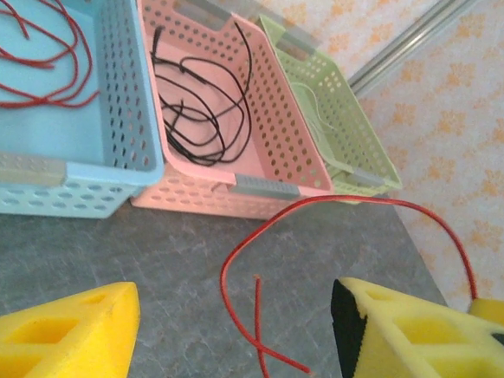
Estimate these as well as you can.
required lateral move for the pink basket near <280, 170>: Right
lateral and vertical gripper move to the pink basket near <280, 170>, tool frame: 0.057 metres right, then 0.115 metres down
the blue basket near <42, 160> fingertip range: 0.144 metres
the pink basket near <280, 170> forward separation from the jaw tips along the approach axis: 0.320 metres
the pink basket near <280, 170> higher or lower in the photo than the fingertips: Higher
